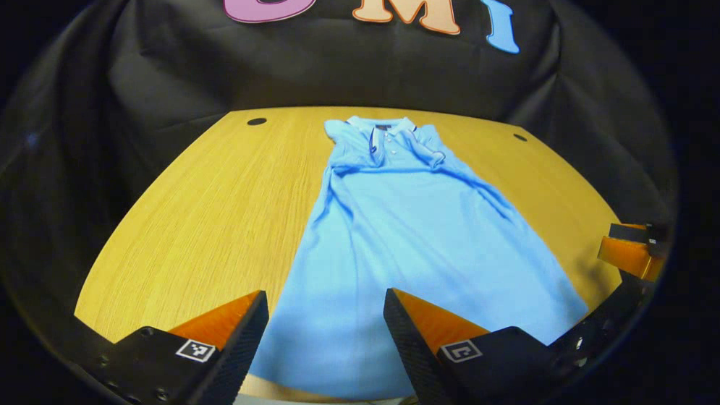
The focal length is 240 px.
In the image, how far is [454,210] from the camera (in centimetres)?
29.6

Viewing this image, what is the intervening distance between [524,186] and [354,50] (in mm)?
551

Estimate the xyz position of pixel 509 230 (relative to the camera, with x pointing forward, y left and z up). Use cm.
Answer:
(27.3, -21.1, -4.4)

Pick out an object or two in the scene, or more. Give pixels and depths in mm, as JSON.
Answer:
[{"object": "wooden table", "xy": [207, 210], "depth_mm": 258}, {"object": "light blue polo shirt", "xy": [409, 239], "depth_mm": 250}]

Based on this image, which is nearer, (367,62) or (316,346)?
(316,346)

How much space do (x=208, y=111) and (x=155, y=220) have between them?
0.49 m

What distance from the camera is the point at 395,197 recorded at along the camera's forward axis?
1.014 ft

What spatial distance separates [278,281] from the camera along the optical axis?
0.20 meters

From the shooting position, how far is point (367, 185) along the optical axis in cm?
32.4

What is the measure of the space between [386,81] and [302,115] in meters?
0.27

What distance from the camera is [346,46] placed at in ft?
1.59

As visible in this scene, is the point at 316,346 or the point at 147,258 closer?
the point at 316,346

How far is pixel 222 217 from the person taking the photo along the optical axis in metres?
0.25

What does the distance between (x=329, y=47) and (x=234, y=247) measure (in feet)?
1.93

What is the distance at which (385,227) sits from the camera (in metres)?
0.26

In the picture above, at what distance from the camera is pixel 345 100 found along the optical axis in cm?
61.2

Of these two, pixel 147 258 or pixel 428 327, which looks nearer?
pixel 428 327

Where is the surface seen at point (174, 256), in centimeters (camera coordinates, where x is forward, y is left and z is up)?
(19.5, 21.0, -7.3)
